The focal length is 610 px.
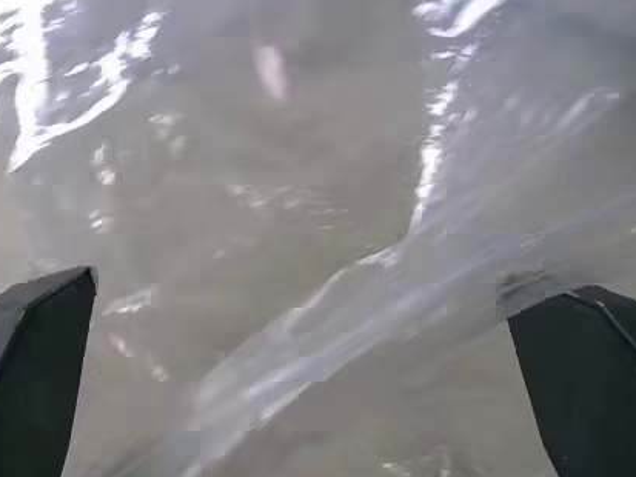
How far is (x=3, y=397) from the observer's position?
0.206 ft

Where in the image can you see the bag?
[373, 197]

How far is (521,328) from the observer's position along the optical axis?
10.0 centimetres

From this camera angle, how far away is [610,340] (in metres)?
0.079

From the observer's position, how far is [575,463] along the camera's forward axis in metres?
0.084

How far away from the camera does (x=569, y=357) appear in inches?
3.41

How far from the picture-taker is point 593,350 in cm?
8.2

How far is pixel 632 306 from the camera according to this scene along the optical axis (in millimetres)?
84
